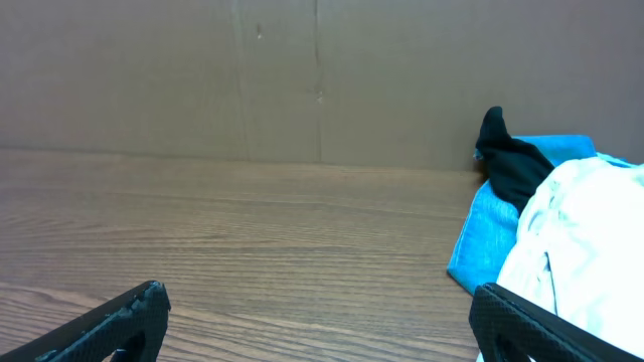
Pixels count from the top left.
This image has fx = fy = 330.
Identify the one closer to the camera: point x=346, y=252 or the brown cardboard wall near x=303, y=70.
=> Point x=346, y=252
